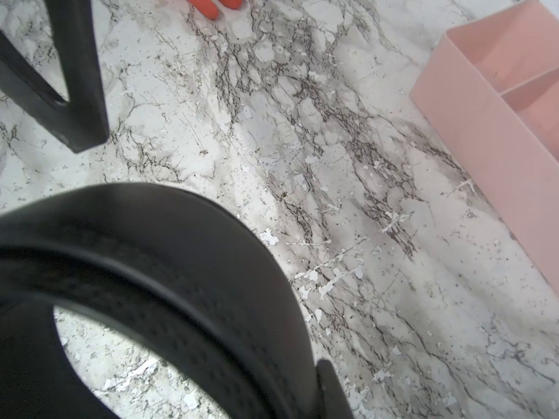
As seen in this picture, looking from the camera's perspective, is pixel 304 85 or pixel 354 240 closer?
pixel 354 240

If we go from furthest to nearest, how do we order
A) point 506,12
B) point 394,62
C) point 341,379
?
1. point 394,62
2. point 506,12
3. point 341,379

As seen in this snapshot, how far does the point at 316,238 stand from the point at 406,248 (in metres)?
0.081

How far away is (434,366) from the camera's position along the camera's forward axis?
0.703ft

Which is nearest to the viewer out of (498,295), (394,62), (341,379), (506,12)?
(341,379)

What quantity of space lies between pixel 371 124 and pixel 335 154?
2.09 inches

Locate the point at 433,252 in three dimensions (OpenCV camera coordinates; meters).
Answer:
(0.137, 0.036, 0.247)

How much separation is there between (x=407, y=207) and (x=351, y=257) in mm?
73

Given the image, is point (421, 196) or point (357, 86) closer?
point (421, 196)

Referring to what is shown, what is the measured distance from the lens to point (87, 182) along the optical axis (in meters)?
0.258

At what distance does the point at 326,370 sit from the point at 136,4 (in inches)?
16.33

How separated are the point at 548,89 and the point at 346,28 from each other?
8.71 inches

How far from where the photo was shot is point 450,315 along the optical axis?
0.228 meters

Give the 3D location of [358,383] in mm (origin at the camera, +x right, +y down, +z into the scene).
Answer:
(60, 122, 209)

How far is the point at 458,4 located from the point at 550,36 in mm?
141

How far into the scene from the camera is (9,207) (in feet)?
0.812

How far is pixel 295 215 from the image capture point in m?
0.255

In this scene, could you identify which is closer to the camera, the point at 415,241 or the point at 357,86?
the point at 415,241

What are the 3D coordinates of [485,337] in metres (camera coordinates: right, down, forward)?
(0.167, 0.098, 0.223)

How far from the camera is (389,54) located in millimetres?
331

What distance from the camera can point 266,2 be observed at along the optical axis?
13.89 inches

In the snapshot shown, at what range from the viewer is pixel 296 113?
295 mm

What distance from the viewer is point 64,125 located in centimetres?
9.7
